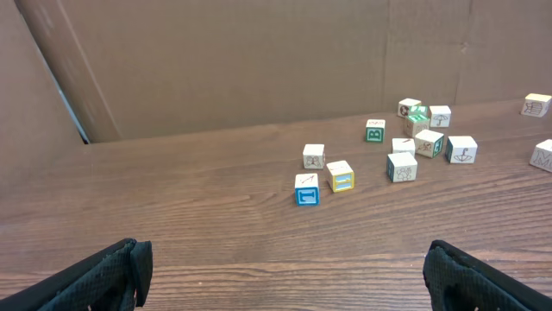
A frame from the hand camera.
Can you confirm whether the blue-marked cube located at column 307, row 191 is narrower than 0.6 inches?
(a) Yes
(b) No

b

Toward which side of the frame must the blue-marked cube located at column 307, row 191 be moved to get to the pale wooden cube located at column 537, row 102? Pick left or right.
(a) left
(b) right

b

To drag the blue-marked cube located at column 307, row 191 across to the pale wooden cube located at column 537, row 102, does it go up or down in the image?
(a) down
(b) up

b

